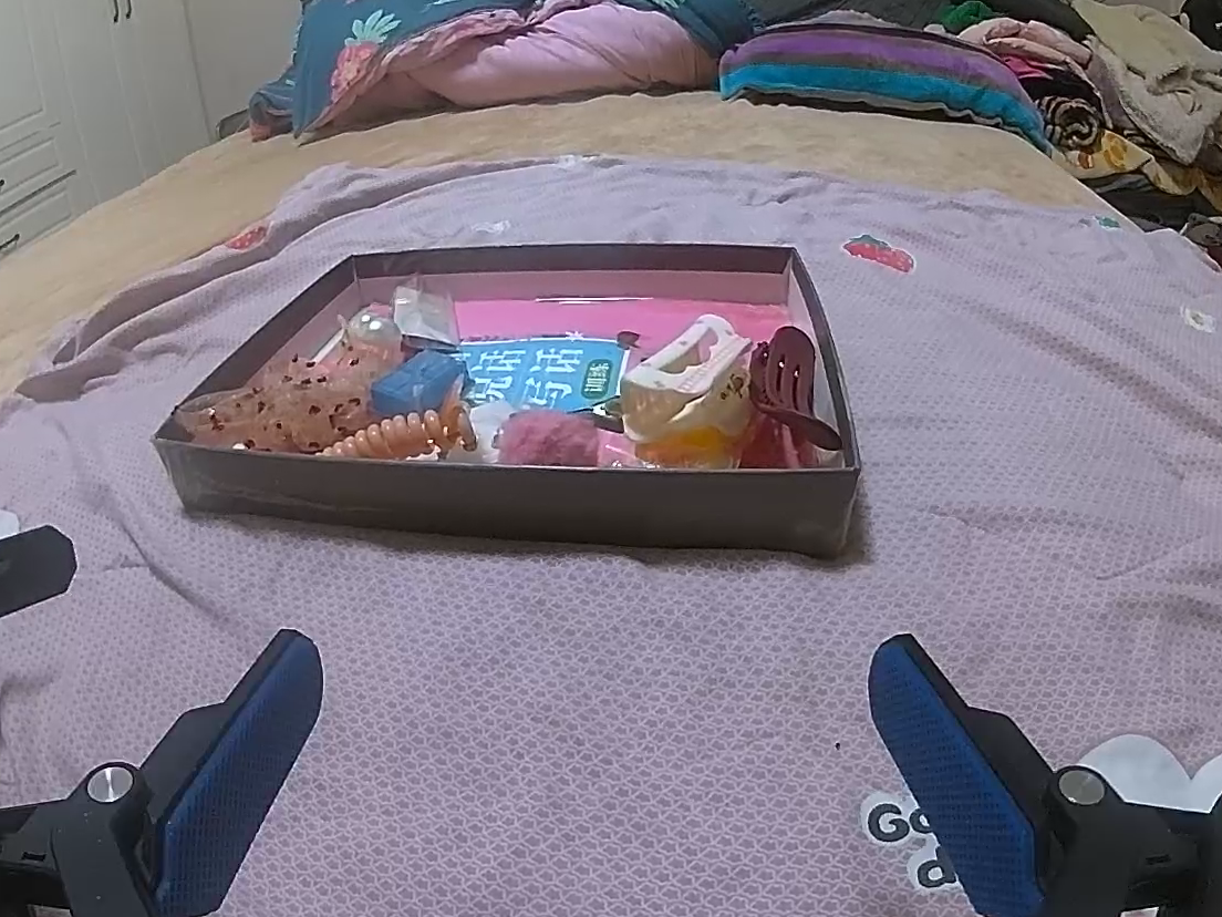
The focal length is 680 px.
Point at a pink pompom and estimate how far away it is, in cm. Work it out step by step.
Position in the image: (536, 438)
Opposite edges: (498, 436), (597, 438)
Size in pixels = sqrt((597 - 498)^2 + (438 - 436)^2) = 99 px
Real size ≈ 3.8 cm
Distance = focal length * real size / size in pixels = 680 * 3.8 / 99 = 26.1 cm
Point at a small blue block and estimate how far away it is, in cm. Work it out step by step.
Position in the image: (420, 388)
Opposite edges: (371, 389), (466, 375)
Size in pixels = sqrt((466 - 371)^2 + (389 - 375)^2) = 96 px
Real size ≈ 4.7 cm
Distance = focal length * real size / size in pixels = 680 * 4.7 / 96 = 33.3 cm
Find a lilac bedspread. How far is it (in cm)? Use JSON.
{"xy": [591, 877], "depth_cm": 15.6}
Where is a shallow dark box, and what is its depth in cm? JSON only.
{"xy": [499, 502], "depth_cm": 24.6}
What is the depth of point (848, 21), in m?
1.083
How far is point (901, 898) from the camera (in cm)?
13.9
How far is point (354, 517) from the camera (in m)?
0.264
